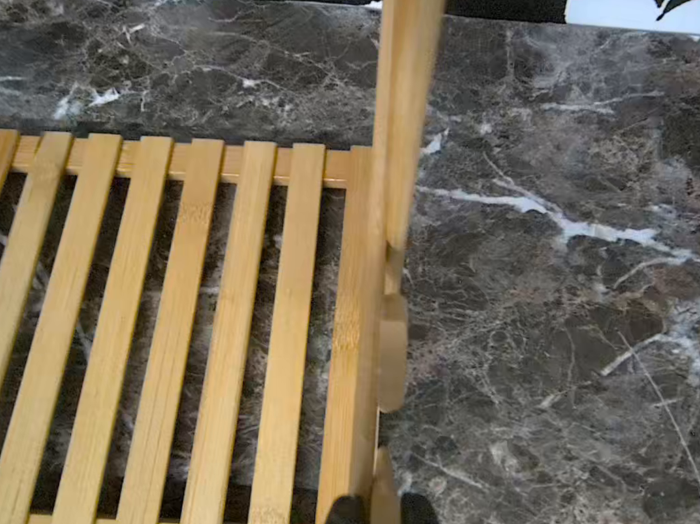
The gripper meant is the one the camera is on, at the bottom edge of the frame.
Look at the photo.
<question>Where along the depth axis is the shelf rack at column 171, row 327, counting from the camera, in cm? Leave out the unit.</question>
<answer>24.3</answer>
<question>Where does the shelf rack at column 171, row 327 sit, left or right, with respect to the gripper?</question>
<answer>left</answer>
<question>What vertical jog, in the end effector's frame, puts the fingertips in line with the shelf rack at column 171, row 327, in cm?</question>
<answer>down: 5.4</answer>
